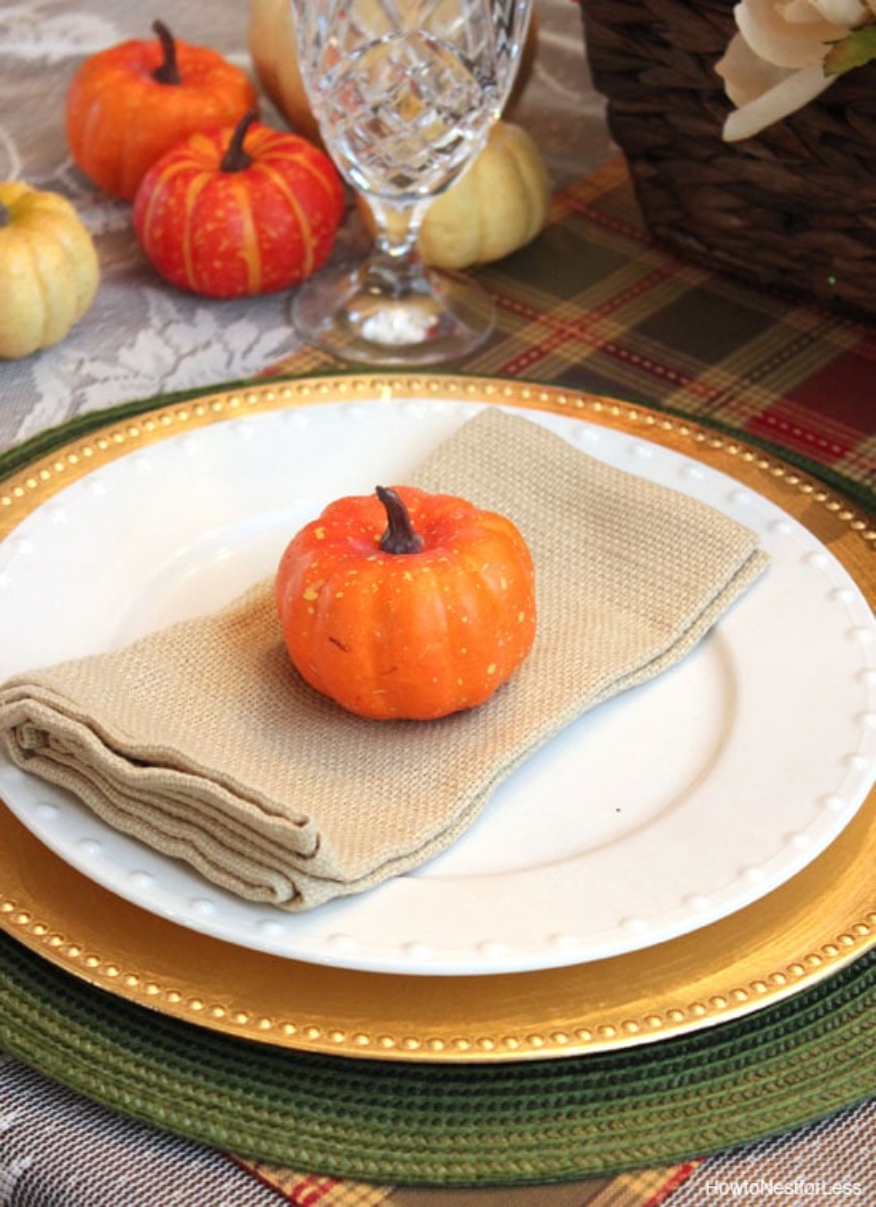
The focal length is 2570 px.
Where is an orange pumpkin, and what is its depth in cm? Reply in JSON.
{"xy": [406, 604], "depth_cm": 73.6}
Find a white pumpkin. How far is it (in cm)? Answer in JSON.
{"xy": [489, 204], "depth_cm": 100.2}
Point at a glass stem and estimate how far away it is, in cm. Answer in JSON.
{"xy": [395, 250], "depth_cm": 99.3}
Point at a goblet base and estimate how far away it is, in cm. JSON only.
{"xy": [392, 317], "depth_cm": 98.4}
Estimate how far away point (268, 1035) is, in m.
0.683
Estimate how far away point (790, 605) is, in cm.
79.7
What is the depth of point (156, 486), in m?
0.837
